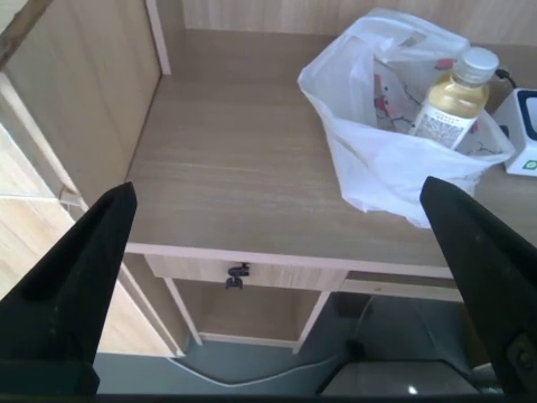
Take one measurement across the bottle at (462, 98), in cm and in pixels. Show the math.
Real size ~ 5.7 cm
Opposite edges: (433, 84), (482, 108)
Size in the image = sqrt((482 - 433)**2 + (108 - 84)**2) = 55 px
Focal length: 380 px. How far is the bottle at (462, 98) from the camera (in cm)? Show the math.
Distance from the camera = focal length * real size / size in the image = 380 * 5.7 / 55 = 39.4 cm
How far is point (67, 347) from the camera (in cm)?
8.4
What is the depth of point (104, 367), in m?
1.032
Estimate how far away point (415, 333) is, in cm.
105.2
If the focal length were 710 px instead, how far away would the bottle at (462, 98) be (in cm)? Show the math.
Distance from the camera = focal length * real size / size in the image = 710 * 5.7 / 55 = 73.6 cm
